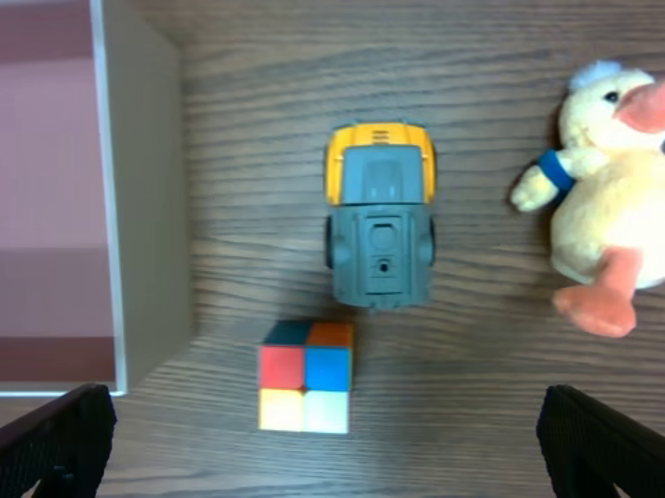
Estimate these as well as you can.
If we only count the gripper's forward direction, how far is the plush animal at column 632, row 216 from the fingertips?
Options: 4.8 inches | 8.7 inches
4.8 inches
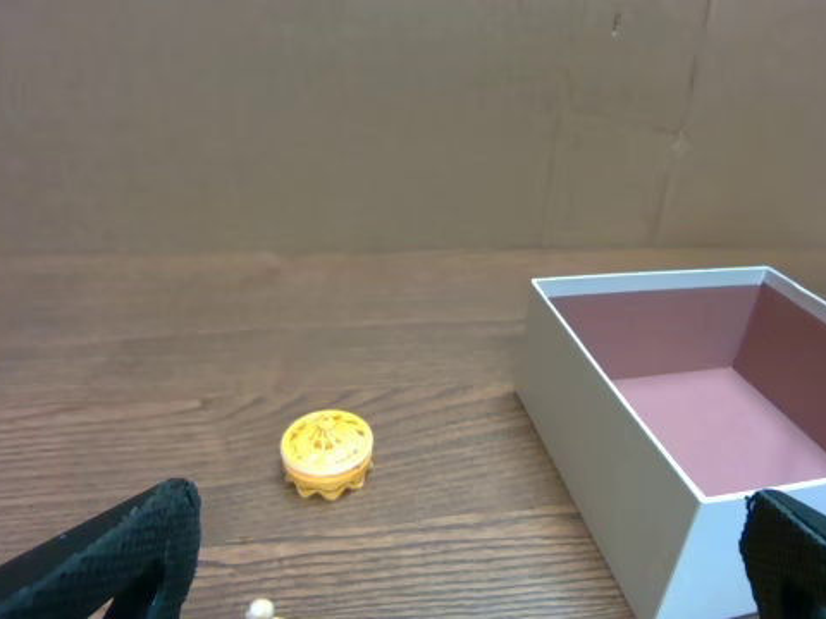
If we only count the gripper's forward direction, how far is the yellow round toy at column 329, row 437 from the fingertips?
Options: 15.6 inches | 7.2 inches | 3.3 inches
7.2 inches
